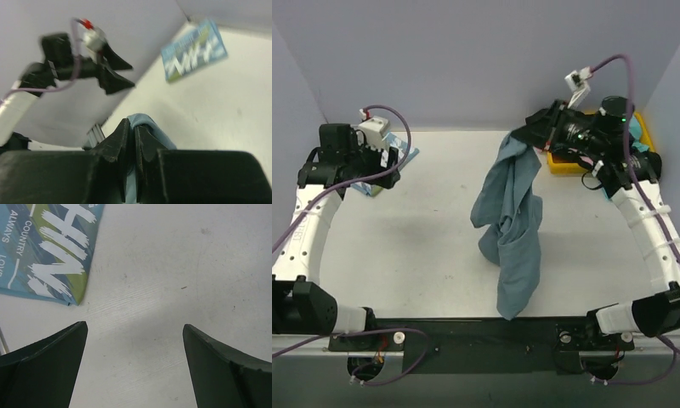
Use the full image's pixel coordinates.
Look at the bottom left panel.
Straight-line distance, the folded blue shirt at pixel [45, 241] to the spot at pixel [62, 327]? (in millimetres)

181 mm

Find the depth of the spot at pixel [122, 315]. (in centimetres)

39.7 cm

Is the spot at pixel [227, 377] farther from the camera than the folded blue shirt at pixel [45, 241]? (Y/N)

N

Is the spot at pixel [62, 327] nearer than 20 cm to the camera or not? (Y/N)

N

